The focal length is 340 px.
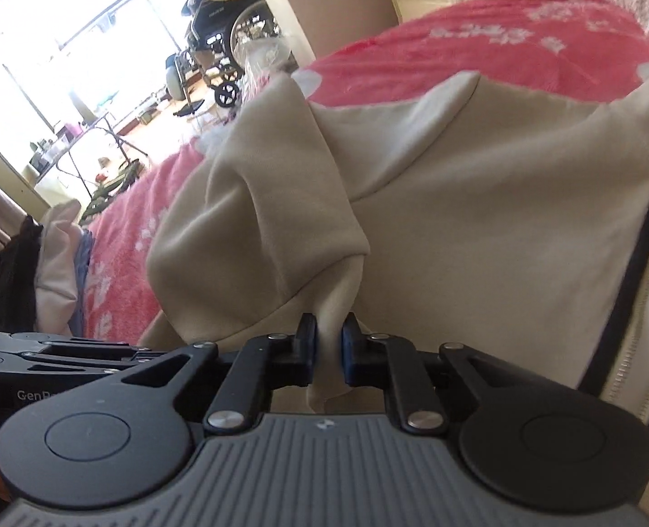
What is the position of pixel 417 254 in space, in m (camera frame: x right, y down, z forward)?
(0.057, -0.005, 0.202)

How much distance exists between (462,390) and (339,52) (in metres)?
0.500

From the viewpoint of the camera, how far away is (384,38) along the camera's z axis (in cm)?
41.9

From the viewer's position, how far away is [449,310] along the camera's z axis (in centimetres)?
17.7

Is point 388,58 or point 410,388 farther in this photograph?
point 388,58

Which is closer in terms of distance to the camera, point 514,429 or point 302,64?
point 514,429

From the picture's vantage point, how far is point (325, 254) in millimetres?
140

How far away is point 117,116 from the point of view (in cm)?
218.7

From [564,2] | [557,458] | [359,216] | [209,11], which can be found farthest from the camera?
[209,11]

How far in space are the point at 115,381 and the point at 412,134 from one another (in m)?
0.250

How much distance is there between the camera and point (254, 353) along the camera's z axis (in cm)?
8.7

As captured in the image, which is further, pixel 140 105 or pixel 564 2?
pixel 140 105

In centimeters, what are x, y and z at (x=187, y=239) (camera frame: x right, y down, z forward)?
(-7.1, -1.2, 16.5)

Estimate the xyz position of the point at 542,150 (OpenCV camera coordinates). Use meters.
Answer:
(0.156, -0.078, 0.196)

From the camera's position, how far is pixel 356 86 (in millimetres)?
360

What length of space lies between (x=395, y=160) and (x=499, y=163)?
77 mm

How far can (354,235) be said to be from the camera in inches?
5.62

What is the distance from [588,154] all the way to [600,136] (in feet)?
0.074

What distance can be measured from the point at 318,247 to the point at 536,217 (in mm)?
138

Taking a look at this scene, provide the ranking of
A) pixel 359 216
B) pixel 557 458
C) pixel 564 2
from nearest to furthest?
pixel 557 458
pixel 359 216
pixel 564 2

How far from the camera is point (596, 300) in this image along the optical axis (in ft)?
0.465

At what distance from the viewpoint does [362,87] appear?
35.4cm

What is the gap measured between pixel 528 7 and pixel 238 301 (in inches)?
23.86
